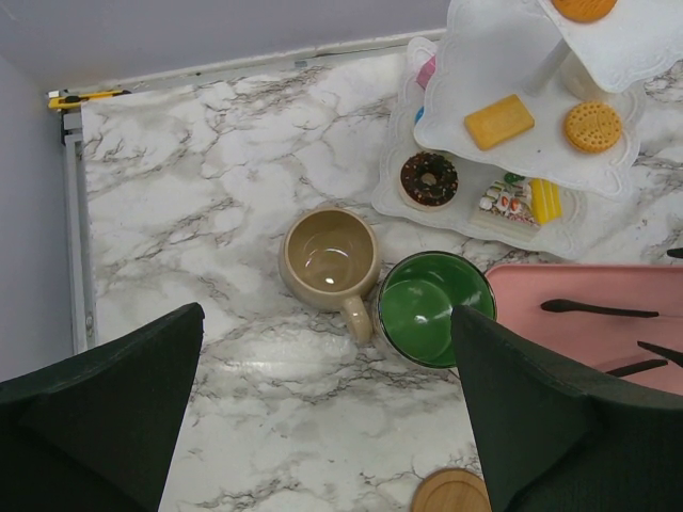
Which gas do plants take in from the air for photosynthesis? Plants take in carbon dioxide for photosynthesis.
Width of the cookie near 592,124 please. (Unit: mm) Just about 52 mm.
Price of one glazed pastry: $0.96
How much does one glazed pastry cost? One glazed pastry costs $0.96.
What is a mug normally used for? A mug is normally used for drinking hot drinks.
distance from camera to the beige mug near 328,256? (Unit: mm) Maybe 458 mm.
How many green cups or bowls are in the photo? There is one green cup or bowl.
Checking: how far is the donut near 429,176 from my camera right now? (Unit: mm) It's about 481 mm away.
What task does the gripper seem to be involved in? Handling tableware on a table
